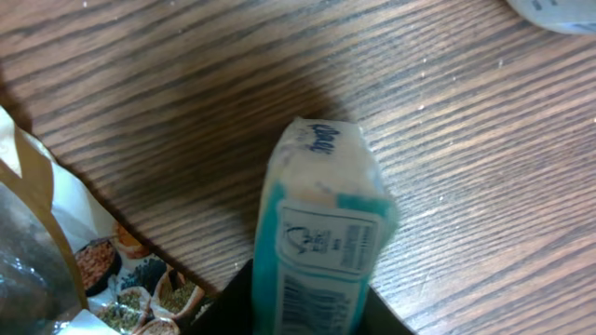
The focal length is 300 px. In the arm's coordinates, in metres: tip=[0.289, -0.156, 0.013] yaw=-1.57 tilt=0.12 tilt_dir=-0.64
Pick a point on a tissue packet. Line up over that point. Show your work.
Tissue packet: pixel (328, 214)
Spot straight below the gripper: (292, 235)
Error right in the picture: about 0.004 m
Error up in the picture: about 0.037 m
Picture right, in the arm's axes = (cos(yaw), sin(yaw)) = (cos(-1.57), sin(-1.57)) = (0.001, -1.000)
Picture up, in the arm's axes = (-sin(yaw), cos(yaw)) = (1.000, 0.001)
Move = error right * picture right + error up * picture up = 0.004 * (0.001, -1.000) + 0.037 * (1.000, 0.001) = (0.037, -0.004) m
Target = tip + move = (0.289, -0.156) + (0.037, -0.004) = (0.326, -0.160) m
Distance to move = sqrt(0.037^2 + (-0.004)^2) = 0.037 m
Already lined up (within 0.02 m)? 0.037 >= 0.02, so no
